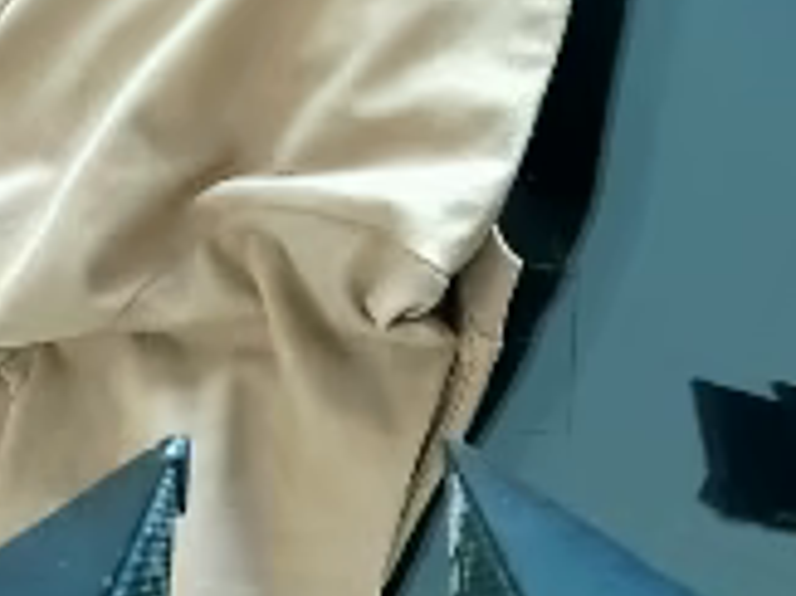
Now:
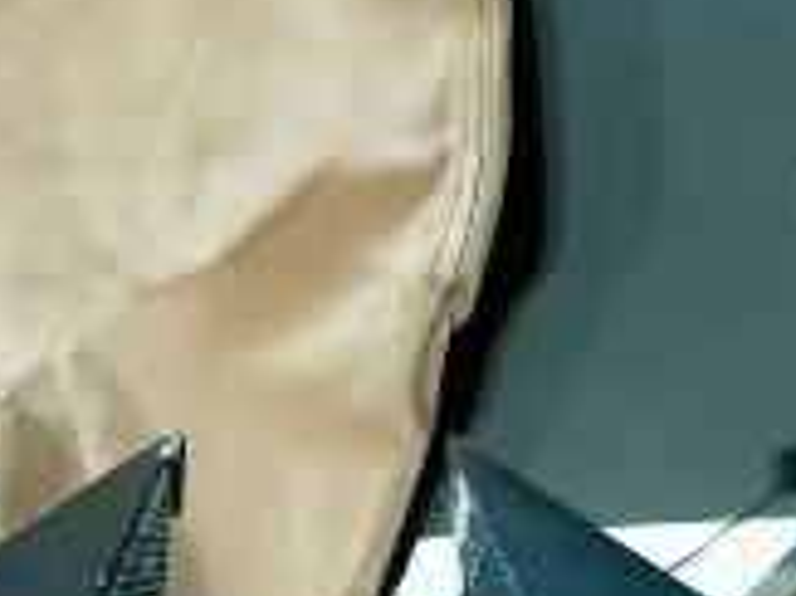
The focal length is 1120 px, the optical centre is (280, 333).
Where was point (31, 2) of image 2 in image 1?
[135, 299]
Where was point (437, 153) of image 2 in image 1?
out of view
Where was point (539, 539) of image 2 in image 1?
on the gripper
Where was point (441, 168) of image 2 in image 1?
out of view
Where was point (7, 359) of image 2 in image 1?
out of view
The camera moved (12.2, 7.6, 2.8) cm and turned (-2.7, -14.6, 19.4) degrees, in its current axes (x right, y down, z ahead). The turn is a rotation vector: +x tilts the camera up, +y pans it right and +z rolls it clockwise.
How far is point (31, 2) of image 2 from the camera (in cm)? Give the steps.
In image 1: (135, 299)
Lens distortion: small
With the camera's turn undone = (135, 299) rotated by (2.7, 14.6, -19.4) degrees = (405, 249)
Parallax in x = 405 - 31 = 374 px
Pixels from centre = 405 - 280 = 125 px
Depth = (focal length · move right - pixels from centre · move ahead) / parallax = (1120 · 12.2 - 125 · 2.8) / 374 = (13664 - 350) / 374 = 13314 / 374 = 35.6 cm
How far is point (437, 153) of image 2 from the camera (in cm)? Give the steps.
In image 1: out of view, so can't triangulate
Estimated depth ≈ 26.1 cm
